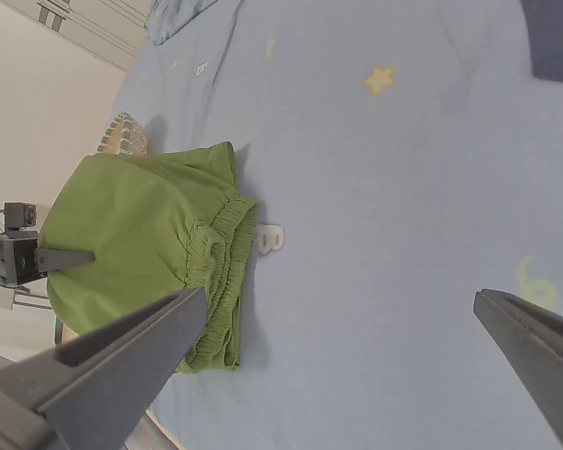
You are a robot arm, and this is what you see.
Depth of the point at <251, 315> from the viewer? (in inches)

It's about 12.3 in away.

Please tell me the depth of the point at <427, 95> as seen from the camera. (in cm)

Close to 21.4 cm.

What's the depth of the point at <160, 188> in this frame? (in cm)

31.2 cm.

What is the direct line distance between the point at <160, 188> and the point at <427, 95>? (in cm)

I get 28.3 cm.

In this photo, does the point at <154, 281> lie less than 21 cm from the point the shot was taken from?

No

